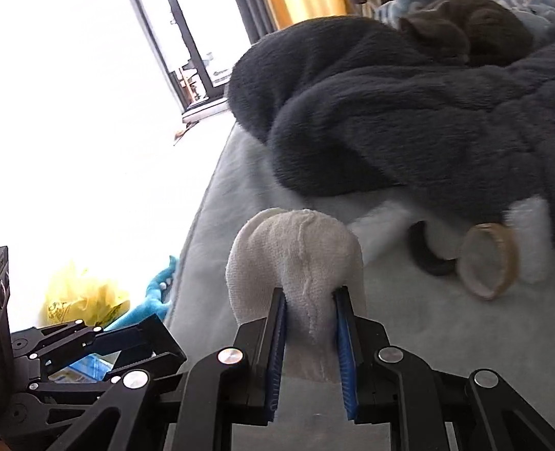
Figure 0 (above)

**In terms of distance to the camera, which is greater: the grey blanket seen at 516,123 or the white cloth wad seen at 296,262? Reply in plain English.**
Of the grey blanket seen at 516,123 and the white cloth wad seen at 296,262, the more distant from the viewpoint is the grey blanket.

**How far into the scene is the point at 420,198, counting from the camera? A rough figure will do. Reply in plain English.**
Relative to the camera, the point at 420,198 sits at a depth of 29 cm.

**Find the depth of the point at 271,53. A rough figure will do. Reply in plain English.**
The camera sees the point at 271,53 at a depth of 33 cm.

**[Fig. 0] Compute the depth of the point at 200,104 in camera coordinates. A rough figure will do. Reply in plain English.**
Looking through the camera, the point at 200,104 is about 225 cm away.

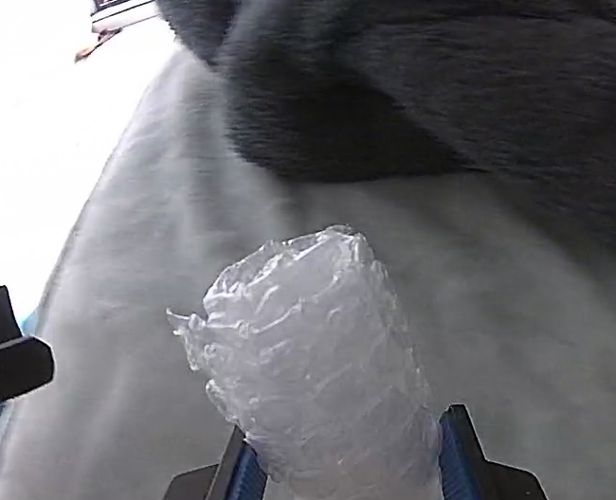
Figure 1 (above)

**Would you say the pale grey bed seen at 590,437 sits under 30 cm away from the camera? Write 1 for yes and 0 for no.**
1

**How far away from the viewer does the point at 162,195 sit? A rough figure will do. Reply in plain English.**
The depth of the point at 162,195 is 34 cm.

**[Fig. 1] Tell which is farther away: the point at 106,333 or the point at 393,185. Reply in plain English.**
Comparing the point at 393,185 and the point at 106,333, the more distant object is the point at 393,185.

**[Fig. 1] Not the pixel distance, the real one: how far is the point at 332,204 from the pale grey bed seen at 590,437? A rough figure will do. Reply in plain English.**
Straight-line distance, the point at 332,204 to the pale grey bed seen at 590,437: 17 cm.

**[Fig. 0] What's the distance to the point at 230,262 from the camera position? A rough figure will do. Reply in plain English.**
The camera sees the point at 230,262 at a depth of 13 cm.

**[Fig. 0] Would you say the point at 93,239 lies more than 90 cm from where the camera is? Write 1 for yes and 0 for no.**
1

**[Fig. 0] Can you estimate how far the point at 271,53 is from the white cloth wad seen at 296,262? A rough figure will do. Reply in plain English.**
From the white cloth wad seen at 296,262 to the point at 271,53 it is 30 cm.

